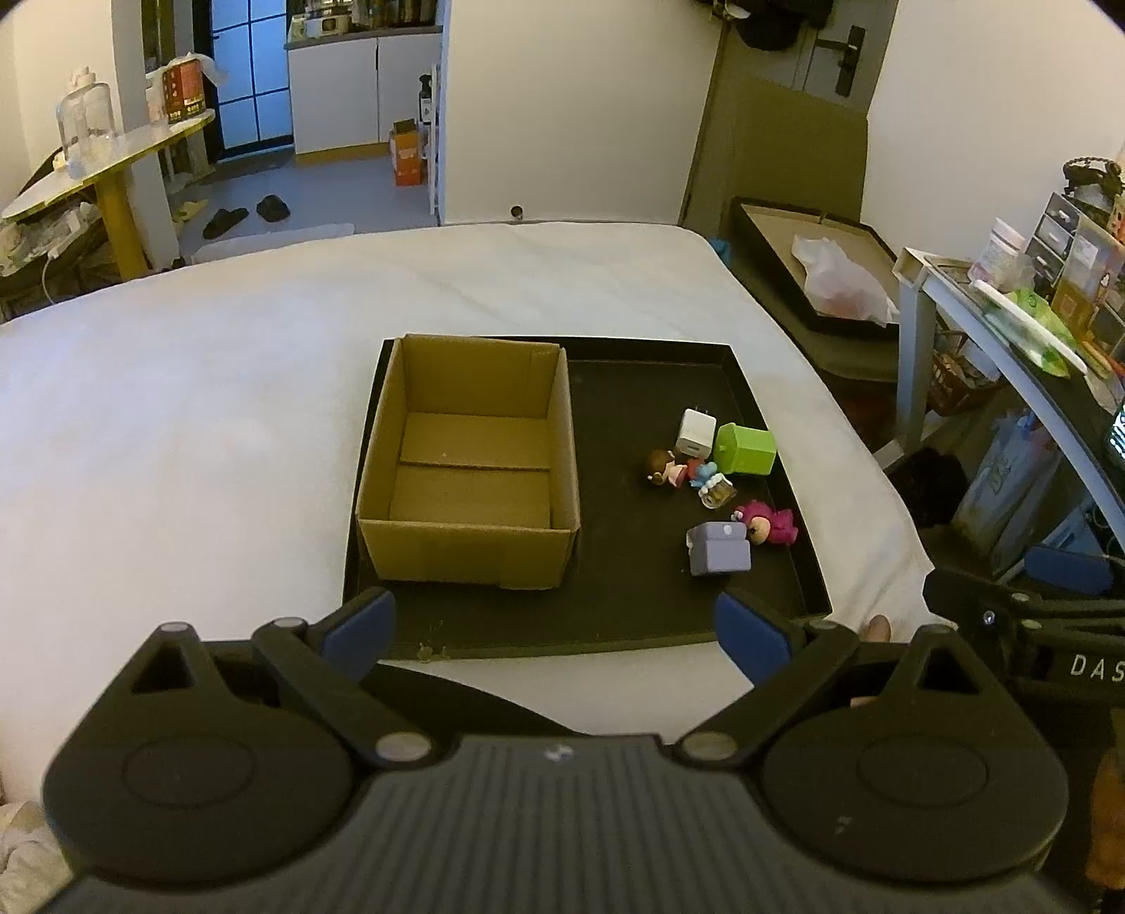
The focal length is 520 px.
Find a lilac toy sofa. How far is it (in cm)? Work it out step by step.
Location: (719, 549)
Endpoints: (687, 550), (750, 545)
Size in pixels = sqrt((750 - 687)^2 + (550 - 545)^2) = 63 px
True size ≈ 5.4 cm
Distance = focal length * true size / size in pixels = 520 * 5.4 / 63 = 44.6 cm
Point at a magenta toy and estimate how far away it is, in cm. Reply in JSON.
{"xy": [767, 522], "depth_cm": 44.8}
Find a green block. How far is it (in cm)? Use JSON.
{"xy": [746, 451], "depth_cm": 47.7}
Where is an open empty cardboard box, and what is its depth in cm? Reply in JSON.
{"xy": [468, 461], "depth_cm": 47.3}
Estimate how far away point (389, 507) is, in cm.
43.4
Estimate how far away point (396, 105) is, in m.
2.164
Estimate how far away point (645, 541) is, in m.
0.454
